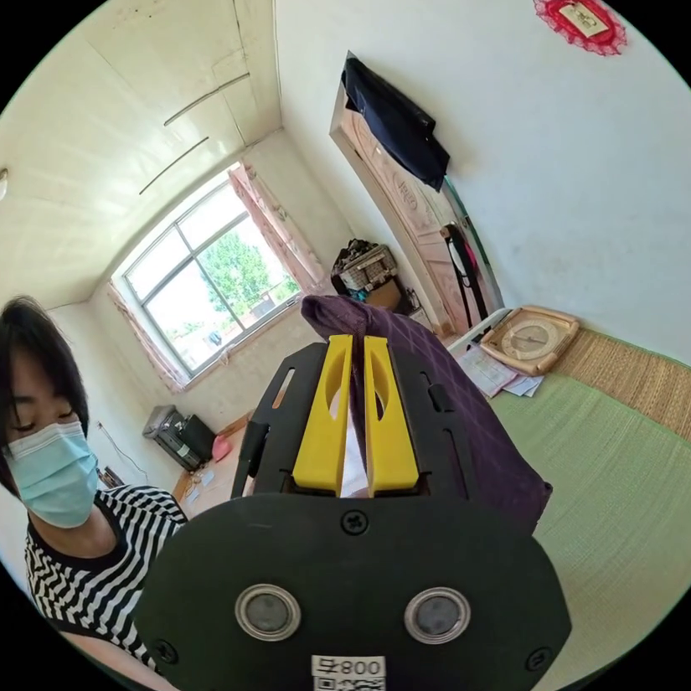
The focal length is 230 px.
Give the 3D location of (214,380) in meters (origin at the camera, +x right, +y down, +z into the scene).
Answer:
(-1.984, 0.530, 3.189)

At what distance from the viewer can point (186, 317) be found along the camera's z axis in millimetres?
3064

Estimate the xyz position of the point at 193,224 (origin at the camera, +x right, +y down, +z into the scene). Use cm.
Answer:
(-224.4, -175.2, 273.6)

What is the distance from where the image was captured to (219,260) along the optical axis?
2.938m

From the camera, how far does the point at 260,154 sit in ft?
8.086

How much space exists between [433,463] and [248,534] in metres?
0.054

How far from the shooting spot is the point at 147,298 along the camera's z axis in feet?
9.313

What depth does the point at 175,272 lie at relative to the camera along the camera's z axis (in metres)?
2.869

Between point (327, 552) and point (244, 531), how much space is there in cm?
2.0

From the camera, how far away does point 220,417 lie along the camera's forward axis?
3.310 meters

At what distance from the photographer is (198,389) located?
3.194 m

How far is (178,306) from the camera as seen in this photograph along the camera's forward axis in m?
3.003

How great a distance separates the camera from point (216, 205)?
8.959ft

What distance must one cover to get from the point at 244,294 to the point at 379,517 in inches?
136.50

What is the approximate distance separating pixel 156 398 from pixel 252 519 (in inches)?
173.51

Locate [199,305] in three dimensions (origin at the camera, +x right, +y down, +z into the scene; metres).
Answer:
(-2.166, -0.590, 3.058)

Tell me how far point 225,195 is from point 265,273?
1354 millimetres
